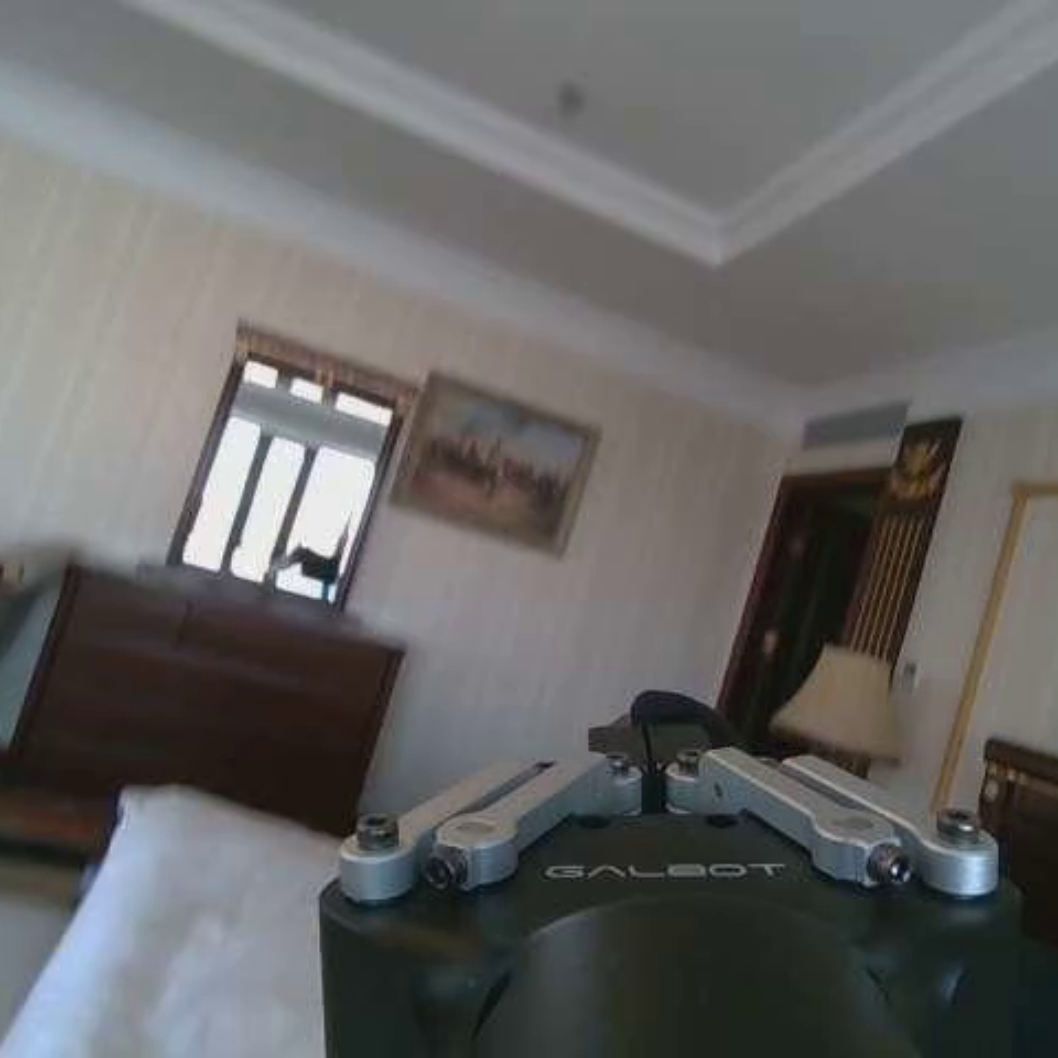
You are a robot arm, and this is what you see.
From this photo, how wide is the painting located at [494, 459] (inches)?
30.4 inches.
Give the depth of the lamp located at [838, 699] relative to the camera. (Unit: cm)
275.5 centimetres.
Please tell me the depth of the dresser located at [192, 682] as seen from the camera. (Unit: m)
2.952 metres.
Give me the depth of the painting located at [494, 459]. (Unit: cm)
373.6 centimetres.
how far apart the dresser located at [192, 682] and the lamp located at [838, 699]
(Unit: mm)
2151 millimetres.
